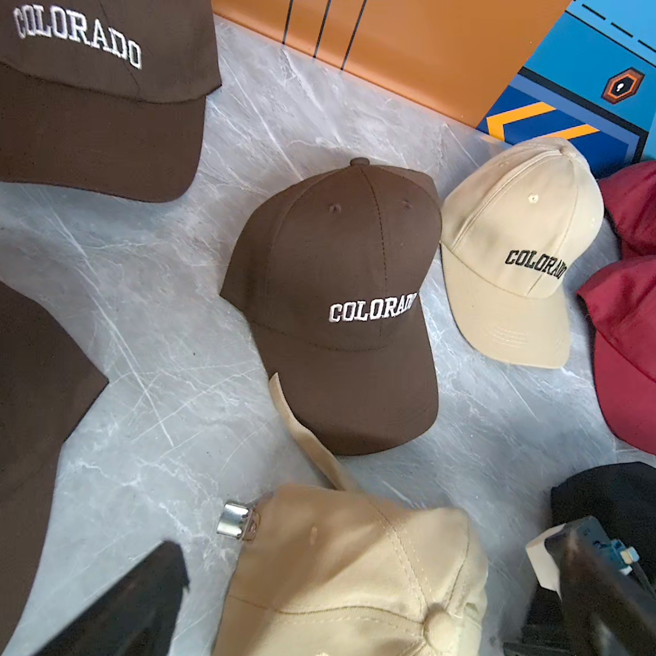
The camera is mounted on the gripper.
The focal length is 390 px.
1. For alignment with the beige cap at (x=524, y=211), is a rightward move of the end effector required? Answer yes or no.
yes
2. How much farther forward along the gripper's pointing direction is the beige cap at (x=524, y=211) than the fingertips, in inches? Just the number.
13.3
